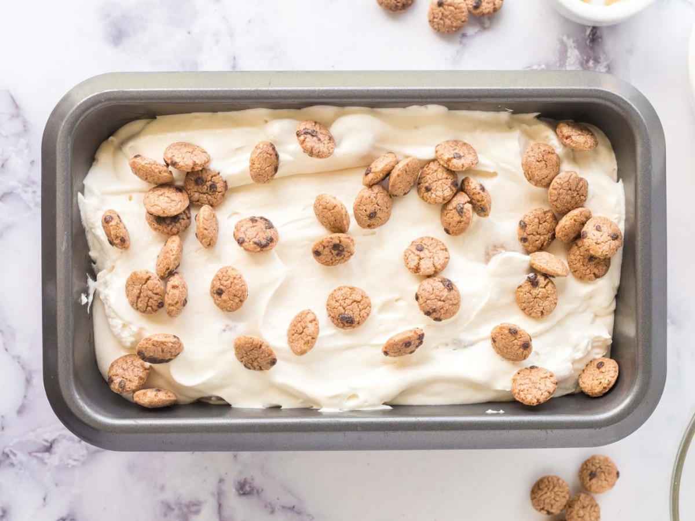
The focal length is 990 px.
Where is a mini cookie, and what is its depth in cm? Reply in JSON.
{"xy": [159, 348], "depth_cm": 39.8}
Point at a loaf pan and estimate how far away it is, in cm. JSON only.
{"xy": [400, 421], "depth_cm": 38.7}
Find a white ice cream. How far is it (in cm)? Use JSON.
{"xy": [371, 264], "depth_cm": 41.2}
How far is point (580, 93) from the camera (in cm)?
38.9
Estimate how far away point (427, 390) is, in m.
0.407
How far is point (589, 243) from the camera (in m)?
0.397
